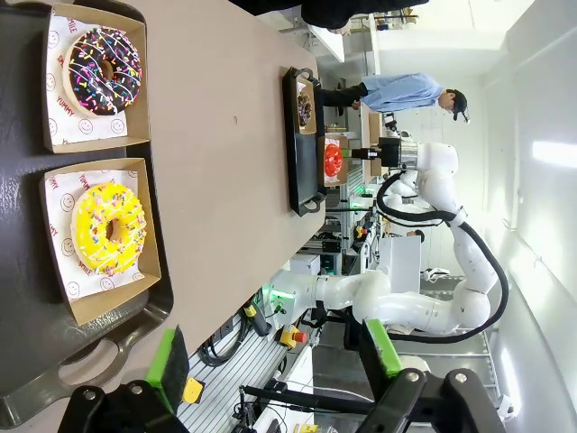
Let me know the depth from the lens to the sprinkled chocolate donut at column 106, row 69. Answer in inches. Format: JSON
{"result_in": 10.3}
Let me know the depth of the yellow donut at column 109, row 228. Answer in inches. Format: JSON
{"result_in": 11.9}
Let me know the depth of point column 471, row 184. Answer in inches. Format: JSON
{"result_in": 160.9}
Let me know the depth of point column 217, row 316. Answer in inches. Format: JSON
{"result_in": 21.3}
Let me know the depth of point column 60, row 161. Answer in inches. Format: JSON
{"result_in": 10.3}
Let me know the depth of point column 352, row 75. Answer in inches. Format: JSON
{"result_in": 150.4}
